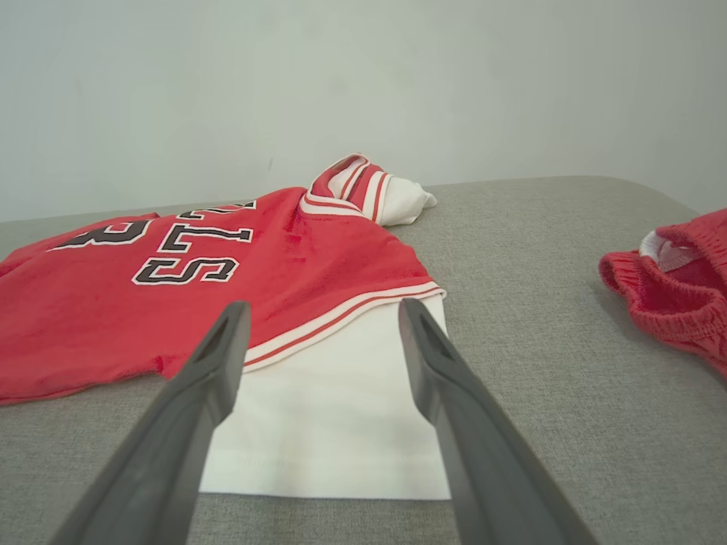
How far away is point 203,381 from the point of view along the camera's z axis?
77 millimetres

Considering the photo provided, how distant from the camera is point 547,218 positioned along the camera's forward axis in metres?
0.35

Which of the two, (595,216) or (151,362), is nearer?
(151,362)

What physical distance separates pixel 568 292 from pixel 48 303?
34.8cm

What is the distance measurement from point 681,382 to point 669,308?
42 mm

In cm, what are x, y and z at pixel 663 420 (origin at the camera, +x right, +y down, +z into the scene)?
(14.1, 7.0, 17.5)

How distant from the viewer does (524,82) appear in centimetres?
56.6

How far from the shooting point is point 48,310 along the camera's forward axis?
0.23m

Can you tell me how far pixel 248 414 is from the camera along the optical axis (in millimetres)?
175

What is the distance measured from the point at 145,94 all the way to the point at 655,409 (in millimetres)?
683

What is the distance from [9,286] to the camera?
0.24 metres

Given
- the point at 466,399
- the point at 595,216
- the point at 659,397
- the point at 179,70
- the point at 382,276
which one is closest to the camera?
the point at 466,399

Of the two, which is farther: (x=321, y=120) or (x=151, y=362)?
(x=321, y=120)

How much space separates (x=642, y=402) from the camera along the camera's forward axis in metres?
0.18

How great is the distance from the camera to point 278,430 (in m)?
0.17

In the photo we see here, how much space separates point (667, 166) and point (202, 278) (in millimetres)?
726

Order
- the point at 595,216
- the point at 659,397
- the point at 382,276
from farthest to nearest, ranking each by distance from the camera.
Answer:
the point at 595,216 → the point at 382,276 → the point at 659,397

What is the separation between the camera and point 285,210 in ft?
1.00

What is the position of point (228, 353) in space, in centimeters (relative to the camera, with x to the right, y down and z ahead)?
(-3.3, 2.0, 8.7)

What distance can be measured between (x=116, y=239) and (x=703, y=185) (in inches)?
33.20

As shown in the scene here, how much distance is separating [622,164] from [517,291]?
0.52m

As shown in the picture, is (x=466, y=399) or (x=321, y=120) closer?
(x=466, y=399)

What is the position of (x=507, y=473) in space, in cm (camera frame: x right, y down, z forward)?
(2.4, 3.3, 6.1)
